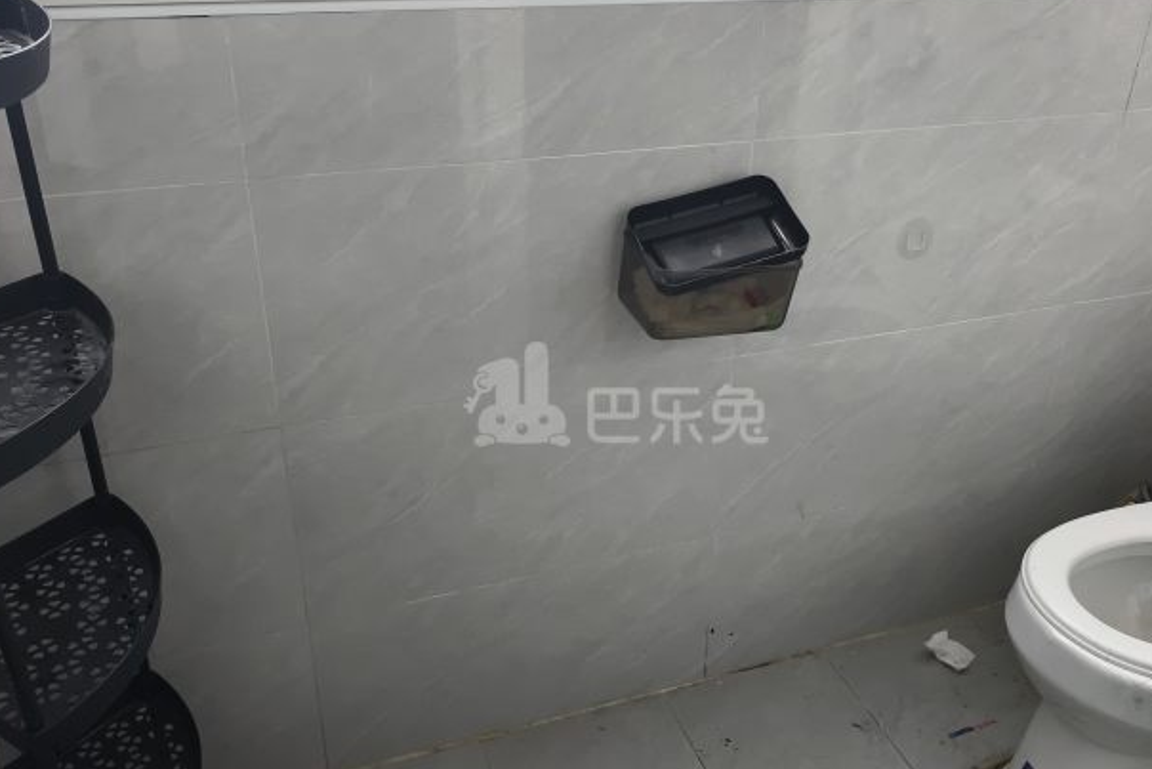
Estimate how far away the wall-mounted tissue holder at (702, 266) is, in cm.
125.0
